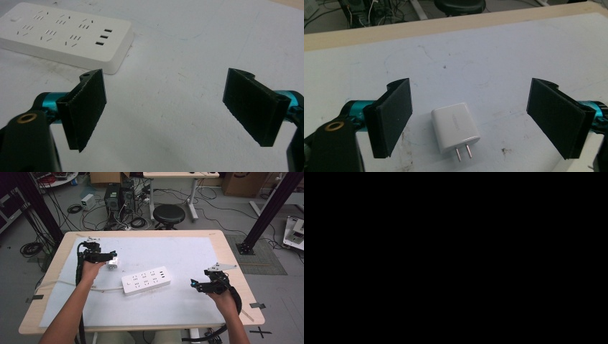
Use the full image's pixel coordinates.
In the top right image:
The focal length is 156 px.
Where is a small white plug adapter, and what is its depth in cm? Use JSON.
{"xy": [455, 127], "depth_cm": 17.8}
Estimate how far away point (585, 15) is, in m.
0.428
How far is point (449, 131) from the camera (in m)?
0.174
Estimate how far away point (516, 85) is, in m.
0.258
